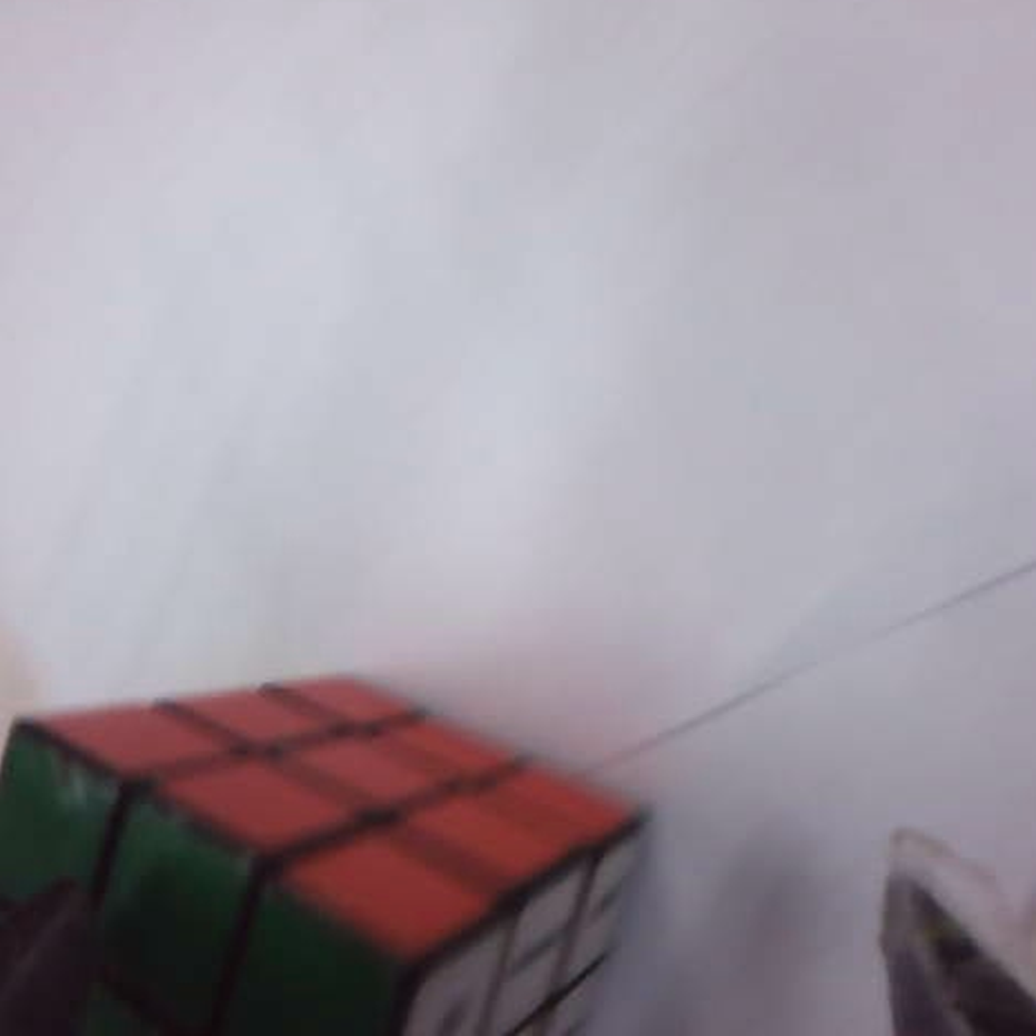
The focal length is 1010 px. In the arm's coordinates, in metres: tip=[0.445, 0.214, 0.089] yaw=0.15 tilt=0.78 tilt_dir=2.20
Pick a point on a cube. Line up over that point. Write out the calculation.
Cube: at (308, 856)
Spot straight below the gripper: (518, 878)
Gap right in the image ~ -0.018 m
Gap up in the image ~ 0.002 m
Image right, in the arm's axes = (cos(yaw), sin(yaw)) = (cos(0.15), sin(0.15)) = (0.989, 0.149)
Image up, in the arm's axes = (-sin(yaw), cos(yaw)) = (-0.149, 0.989)
Move = gap right * image right + gap up * image up = -0.018 * (0.989, 0.149) + 0.002 * (-0.149, 0.989) = (-0.018, -0.001) m
Target = tip + move = (0.445, 0.214) + (-0.018, -0.001) = (0.427, 0.213) m
Length of the move = sqrt((-0.018)**2 + (-0.001)**2) = 0.018 m
Already lined up (within 0.02 m)? 0.018 < 0.02, so yes
